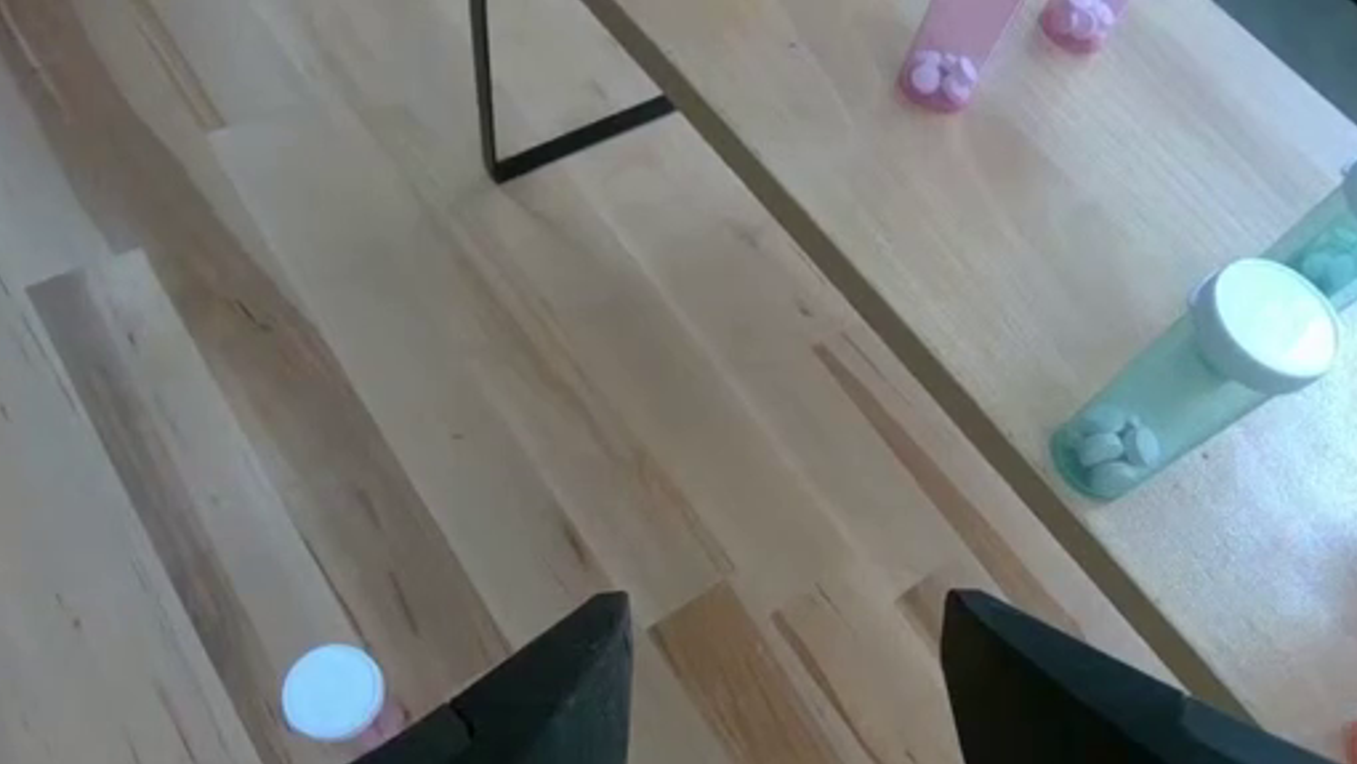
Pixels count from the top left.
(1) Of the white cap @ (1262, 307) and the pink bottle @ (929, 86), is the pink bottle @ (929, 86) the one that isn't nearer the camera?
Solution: yes
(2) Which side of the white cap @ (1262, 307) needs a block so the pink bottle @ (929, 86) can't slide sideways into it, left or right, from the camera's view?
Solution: left
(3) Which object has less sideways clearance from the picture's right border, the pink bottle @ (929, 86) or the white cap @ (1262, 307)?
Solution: the white cap
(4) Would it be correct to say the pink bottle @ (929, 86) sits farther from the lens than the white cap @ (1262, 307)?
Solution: yes
